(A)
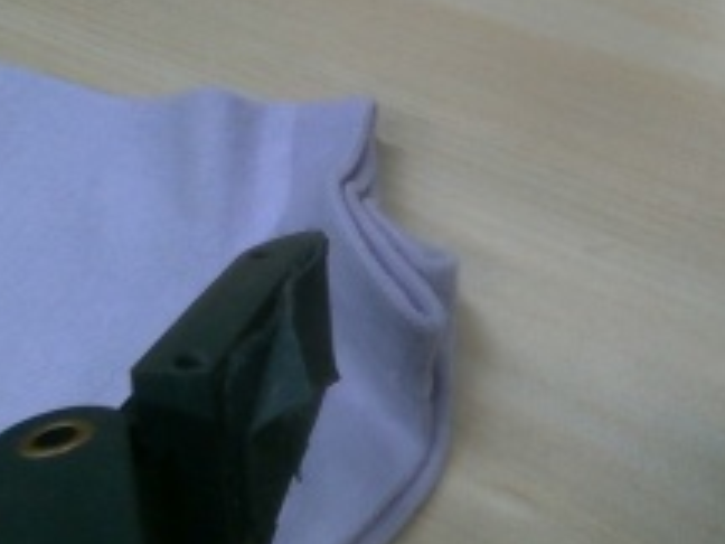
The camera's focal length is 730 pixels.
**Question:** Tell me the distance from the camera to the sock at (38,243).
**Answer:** Depth: 187 millimetres.

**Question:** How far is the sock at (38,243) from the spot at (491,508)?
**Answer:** Around 124 millimetres, point to point.

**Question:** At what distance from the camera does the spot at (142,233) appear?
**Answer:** About 179 millimetres from the camera.

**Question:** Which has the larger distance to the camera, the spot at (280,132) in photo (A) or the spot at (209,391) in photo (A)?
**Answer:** The spot at (280,132) in photo (A), by depth.

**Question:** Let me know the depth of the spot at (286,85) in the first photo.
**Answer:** The spot at (286,85) in the first photo sits about 187 millimetres away.

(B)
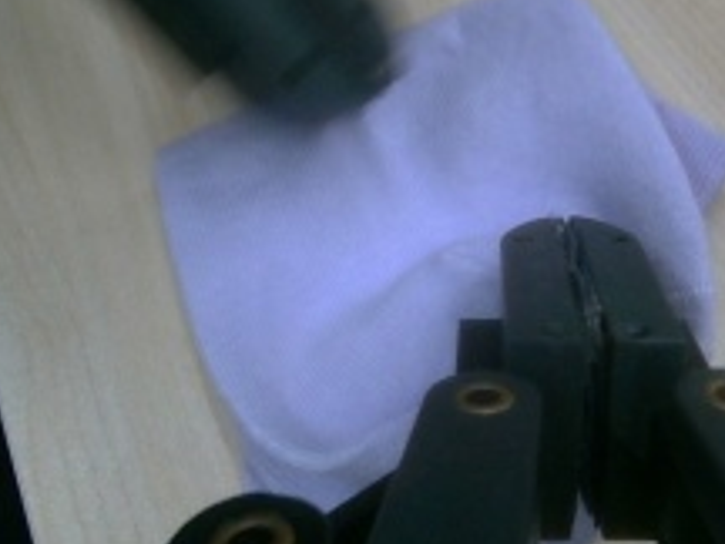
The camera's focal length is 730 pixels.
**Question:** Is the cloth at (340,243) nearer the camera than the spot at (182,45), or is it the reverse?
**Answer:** The spot at (182,45) is closer to the camera.

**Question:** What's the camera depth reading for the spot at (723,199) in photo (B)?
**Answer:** 129 millimetres.

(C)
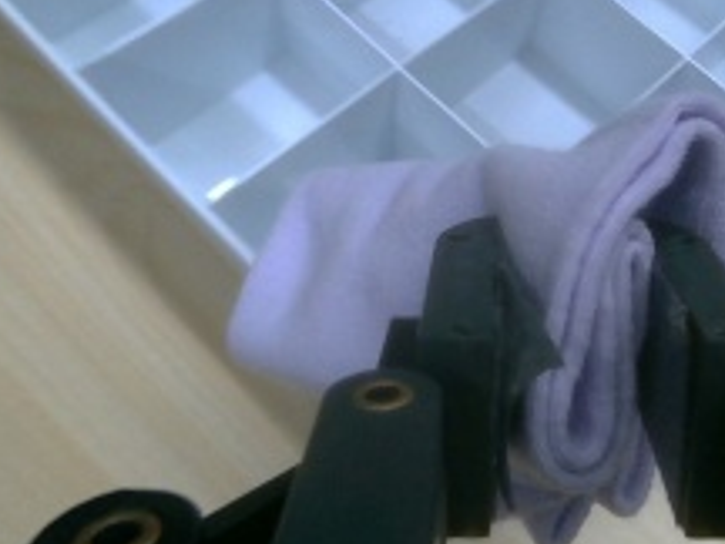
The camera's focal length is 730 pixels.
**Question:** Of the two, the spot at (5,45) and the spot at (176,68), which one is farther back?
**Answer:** The spot at (5,45), I'd say.

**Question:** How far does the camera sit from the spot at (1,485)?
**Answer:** 251 millimetres or so.

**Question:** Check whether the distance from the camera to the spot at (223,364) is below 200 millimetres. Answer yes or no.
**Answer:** no

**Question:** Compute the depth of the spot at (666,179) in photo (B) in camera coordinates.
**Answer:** Estimated at 102 millimetres.

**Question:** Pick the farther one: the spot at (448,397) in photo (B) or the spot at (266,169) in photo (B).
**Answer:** The more distant is the spot at (266,169) in photo (B).

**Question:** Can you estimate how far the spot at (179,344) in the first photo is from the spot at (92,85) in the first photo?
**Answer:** Close to 154 millimetres.

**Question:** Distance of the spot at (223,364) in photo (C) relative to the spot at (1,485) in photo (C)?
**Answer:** They're about 73 millimetres apart.

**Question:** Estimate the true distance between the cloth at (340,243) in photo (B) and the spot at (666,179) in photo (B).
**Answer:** Looks like 59 millimetres.

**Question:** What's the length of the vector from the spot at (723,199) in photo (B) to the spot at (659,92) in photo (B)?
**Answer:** 27 millimetres

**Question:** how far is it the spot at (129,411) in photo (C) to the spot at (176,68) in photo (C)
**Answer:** The distance is about 115 millimetres.

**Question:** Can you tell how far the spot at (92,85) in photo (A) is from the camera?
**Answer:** Depth: 208 millimetres.

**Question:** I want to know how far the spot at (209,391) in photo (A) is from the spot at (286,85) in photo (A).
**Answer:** Somewhere around 131 millimetres.

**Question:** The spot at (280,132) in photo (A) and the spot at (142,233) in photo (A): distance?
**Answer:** About 39 millimetres, straight-line.

